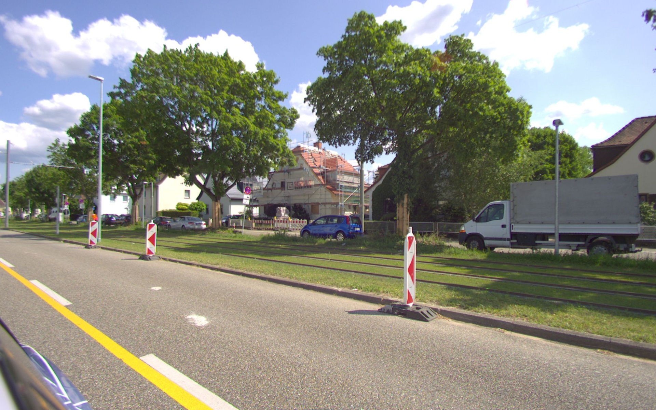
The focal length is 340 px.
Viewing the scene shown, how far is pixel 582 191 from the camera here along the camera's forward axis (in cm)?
1184

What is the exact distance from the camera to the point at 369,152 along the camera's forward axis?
18655 mm

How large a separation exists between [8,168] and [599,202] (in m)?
54.8

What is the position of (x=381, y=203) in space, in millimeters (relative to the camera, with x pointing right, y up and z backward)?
(5641, 27, -32896)

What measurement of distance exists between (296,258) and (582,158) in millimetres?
43171

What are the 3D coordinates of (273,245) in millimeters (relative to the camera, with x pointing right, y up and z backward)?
(-2546, -2092, -17595)

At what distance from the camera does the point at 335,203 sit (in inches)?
1403

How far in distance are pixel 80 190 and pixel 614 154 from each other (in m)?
63.9

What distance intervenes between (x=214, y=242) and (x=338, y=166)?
22917 millimetres

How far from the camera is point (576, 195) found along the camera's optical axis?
11938 millimetres

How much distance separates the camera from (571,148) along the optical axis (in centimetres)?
3863

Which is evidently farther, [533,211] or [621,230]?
[533,211]

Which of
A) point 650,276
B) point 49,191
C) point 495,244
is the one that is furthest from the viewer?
point 49,191

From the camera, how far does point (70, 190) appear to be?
51711mm

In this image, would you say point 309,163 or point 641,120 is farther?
point 309,163

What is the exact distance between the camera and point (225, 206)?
50.6 meters

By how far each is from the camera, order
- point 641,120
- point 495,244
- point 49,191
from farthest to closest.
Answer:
point 49,191 > point 641,120 > point 495,244

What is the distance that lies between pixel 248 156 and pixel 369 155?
1331 centimetres

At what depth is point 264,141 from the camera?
2770 cm

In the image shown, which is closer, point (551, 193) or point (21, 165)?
point (551, 193)

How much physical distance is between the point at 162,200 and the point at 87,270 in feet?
185

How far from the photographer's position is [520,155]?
1380cm

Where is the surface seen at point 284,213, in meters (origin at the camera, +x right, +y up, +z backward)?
(-4.22, -1.04, -36.93)
